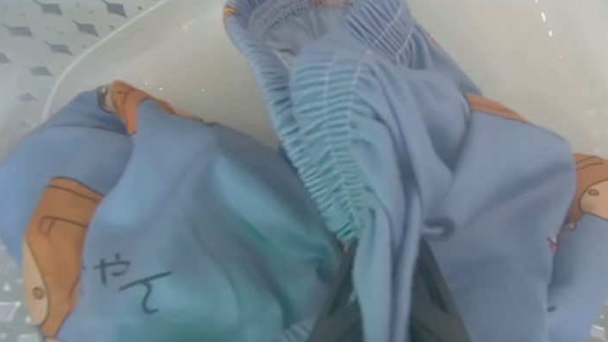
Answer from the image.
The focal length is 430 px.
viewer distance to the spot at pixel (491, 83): 8.3 inches.
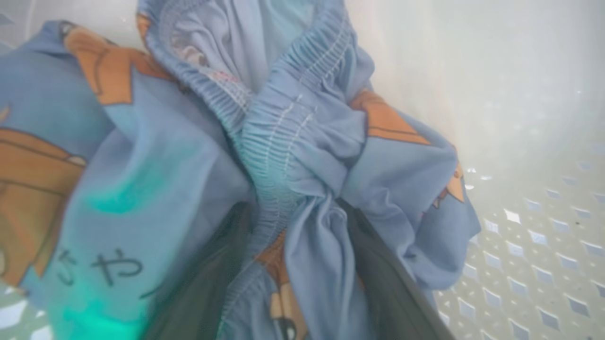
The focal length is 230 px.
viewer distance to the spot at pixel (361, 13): 6.6 inches.
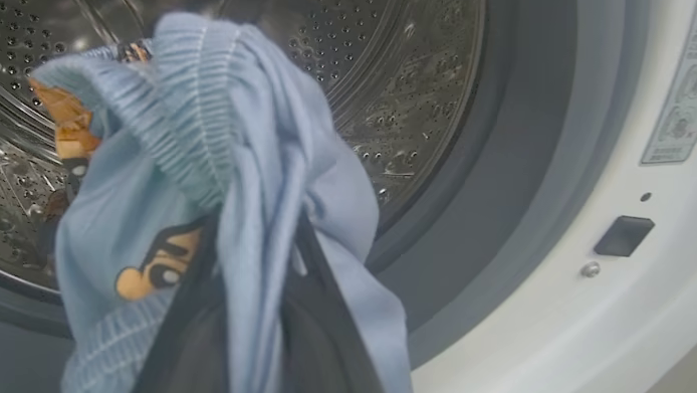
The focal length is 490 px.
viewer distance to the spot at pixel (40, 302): 9.9 inches.
